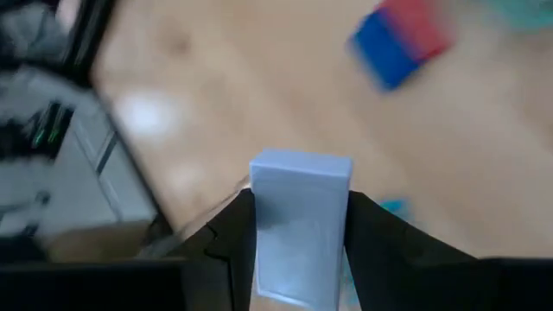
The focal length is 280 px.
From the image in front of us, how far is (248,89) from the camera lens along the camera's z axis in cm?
34.1

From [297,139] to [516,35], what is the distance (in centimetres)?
19.8

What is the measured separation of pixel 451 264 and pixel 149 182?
494mm

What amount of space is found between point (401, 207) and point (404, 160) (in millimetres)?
44

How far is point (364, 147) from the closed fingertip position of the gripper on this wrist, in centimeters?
17.9

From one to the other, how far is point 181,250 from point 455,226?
24.7 cm

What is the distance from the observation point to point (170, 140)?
0.433 meters

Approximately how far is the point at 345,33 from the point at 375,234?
24.3 centimetres

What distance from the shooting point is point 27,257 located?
54.9cm

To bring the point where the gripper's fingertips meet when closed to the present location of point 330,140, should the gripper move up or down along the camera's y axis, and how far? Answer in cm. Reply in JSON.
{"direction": "up", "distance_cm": 3.2}

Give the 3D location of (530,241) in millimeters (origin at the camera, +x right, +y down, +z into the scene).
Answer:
(191, 66, 207)

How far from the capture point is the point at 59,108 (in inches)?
24.25

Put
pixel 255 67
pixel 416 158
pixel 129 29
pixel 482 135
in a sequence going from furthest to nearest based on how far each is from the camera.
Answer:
1. pixel 129 29
2. pixel 255 67
3. pixel 416 158
4. pixel 482 135

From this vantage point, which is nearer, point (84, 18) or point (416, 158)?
point (416, 158)

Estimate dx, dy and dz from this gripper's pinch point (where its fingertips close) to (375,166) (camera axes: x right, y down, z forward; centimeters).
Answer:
(8.4, -0.6, 15.6)

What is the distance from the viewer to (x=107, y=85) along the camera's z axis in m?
0.523

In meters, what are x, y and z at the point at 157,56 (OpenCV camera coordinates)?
(-0.183, -0.150, 0.432)

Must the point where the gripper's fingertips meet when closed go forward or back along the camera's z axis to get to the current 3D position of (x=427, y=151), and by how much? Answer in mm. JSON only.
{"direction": "forward", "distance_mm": 131}

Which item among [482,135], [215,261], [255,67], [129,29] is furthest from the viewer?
[129,29]

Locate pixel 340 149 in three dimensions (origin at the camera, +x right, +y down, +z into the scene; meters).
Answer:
(0.065, -0.004, 0.284)

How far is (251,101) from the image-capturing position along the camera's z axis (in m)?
0.340

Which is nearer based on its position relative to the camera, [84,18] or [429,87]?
[429,87]

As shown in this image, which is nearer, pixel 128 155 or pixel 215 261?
pixel 215 261

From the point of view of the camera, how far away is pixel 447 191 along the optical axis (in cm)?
23.4

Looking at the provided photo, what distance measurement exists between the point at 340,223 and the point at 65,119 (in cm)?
73.1

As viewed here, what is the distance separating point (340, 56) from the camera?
275 millimetres

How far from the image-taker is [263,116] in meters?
0.332
